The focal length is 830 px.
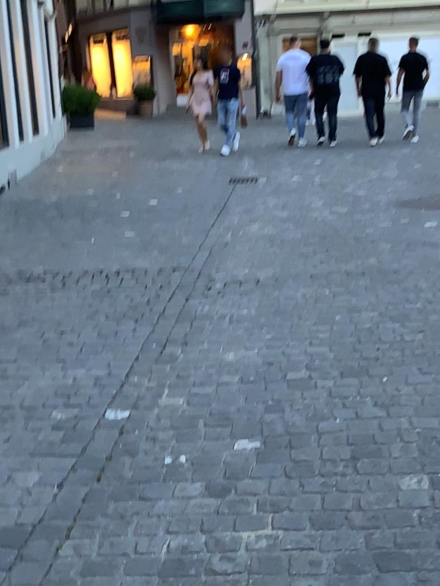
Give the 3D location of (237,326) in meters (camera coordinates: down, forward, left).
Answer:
(0.16, 4.11, -0.09)

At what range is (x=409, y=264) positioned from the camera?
4.92 m

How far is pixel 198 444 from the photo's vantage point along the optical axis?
9.46ft

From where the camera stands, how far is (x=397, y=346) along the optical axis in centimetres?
364

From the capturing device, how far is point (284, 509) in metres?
2.40

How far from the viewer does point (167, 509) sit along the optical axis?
247 centimetres

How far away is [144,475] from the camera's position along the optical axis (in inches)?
106

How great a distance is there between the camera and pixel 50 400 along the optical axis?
3.35m

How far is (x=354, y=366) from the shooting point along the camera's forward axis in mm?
3460

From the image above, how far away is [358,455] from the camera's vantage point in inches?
106
